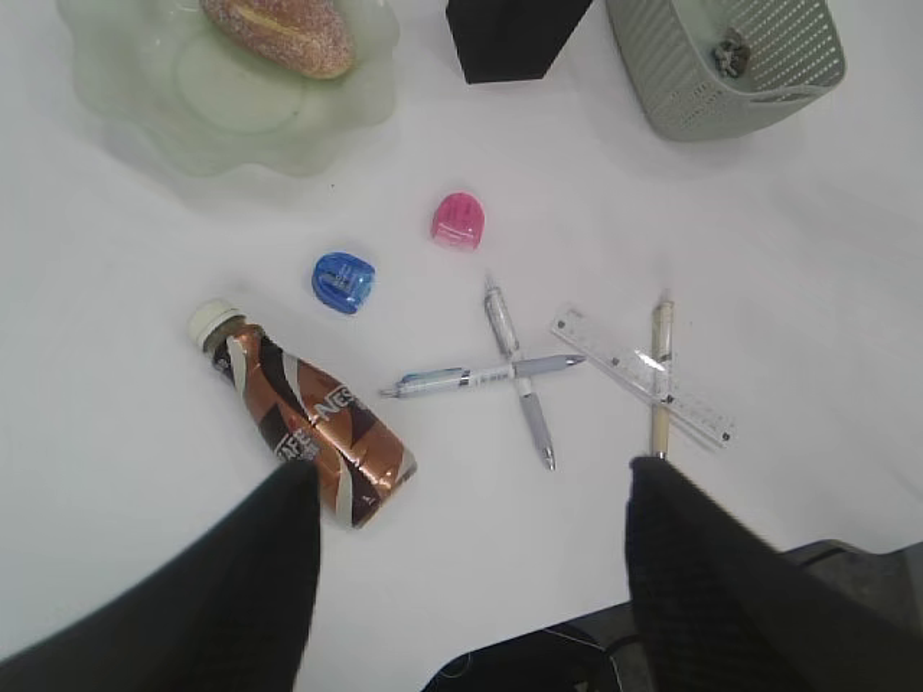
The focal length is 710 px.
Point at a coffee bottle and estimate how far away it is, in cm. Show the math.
Pixel: (312, 418)
Edge pixels: (198, 310), (388, 500)
Span in the image = sqrt((388 - 198)^2 + (500 - 310)^2) = 269 px
Actual span ≈ 16.4 cm
Distance from the camera = focal length * actual span / span in the image = 710 * 16.4 / 269 = 43.3 cm
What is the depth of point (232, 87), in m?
0.52
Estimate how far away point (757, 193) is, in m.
0.64
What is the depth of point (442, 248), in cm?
53.3
